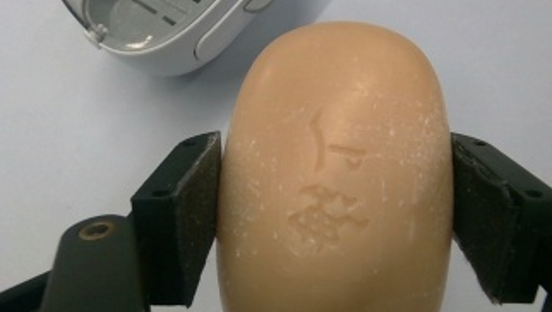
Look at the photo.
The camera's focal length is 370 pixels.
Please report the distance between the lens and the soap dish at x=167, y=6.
0.19 m
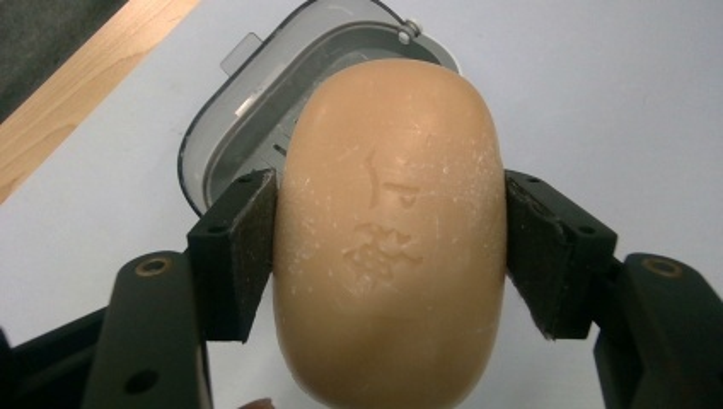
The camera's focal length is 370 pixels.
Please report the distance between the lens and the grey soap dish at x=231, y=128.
0.17 m
